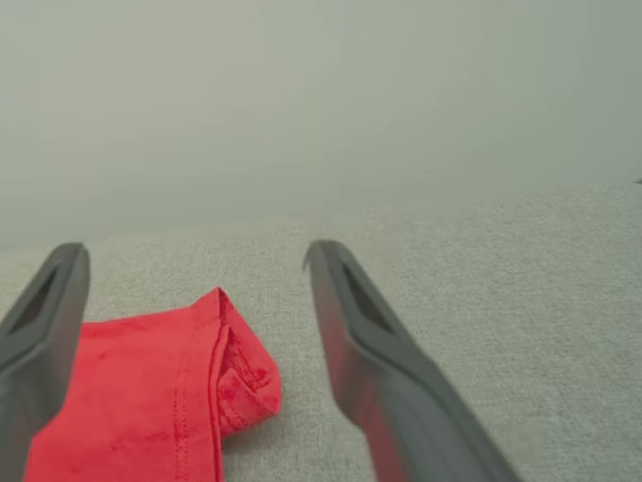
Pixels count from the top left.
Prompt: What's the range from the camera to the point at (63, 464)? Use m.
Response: 0.225 m

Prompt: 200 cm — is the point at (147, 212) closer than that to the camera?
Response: yes

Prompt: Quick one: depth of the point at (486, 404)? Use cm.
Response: 26.5 cm

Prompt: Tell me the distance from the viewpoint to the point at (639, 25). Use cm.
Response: 63.4 cm

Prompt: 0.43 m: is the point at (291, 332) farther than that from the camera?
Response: no

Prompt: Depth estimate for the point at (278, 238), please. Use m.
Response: 0.412 m

